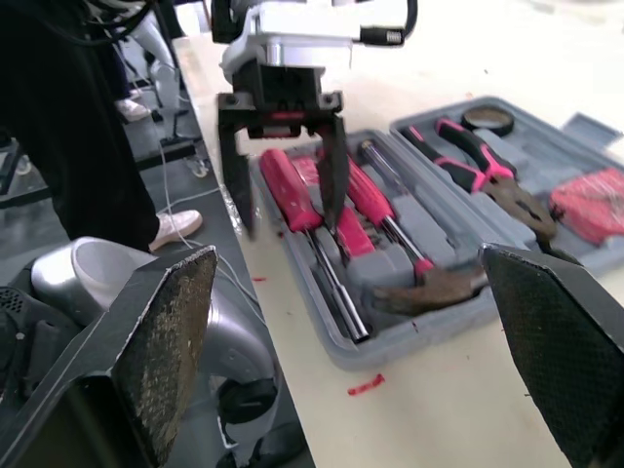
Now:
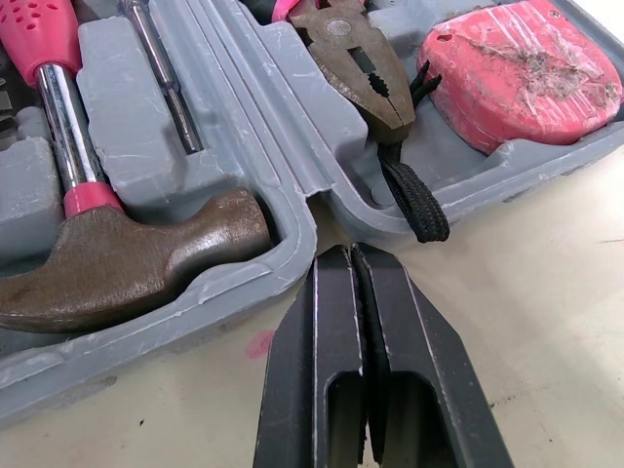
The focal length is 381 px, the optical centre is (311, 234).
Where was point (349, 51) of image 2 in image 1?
[516, 202]
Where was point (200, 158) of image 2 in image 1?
[461, 250]
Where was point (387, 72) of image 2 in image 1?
[537, 210]
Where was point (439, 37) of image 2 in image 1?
[560, 193]
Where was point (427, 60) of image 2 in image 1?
[555, 204]
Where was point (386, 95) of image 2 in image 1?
[540, 220]
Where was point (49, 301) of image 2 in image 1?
[431, 298]
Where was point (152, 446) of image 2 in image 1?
[472, 364]
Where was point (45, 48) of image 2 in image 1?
[382, 210]
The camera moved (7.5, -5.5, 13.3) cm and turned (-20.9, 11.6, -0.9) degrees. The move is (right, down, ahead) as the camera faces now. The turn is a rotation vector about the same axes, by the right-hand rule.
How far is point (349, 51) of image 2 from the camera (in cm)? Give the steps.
In image 1: (516, 202)
Lens distortion: small
With the camera's turn undone = (516, 202) rotated by (20.9, -11.6, 0.9) degrees = (441, 63)
Parallax in x = 441 − 349 = 92 px
Pixels from centre = 441 − 311 = 130 px
Depth = (focal length × move right − pixels from centre × move ahead) ÷ parallax = (381 × 7.5 − 130 × 13.3) ÷ 92 = (2857.5 − 1729) ÷ 92 = 1128.5 ÷ 92 = 12.3 cm
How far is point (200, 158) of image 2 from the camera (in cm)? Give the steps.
In image 1: (461, 250)
Lens distortion: small
With the camera's turn undone = (461, 250) rotated by (20.9, -11.6, 0.9) degrees = (383, 111)
Parallax in x = 383 − 200 = 183 px
Pixels from centre = 383 − 311 = 72 px
Depth = (focal length × move right − pixels from centre × move ahead) ÷ parallax = (381 × 7.5 − 72 × 13.3) ÷ 183 = (2857.5 − 957.6) ÷ 183 = 1899.9 ÷ 183 = 10.4 cm
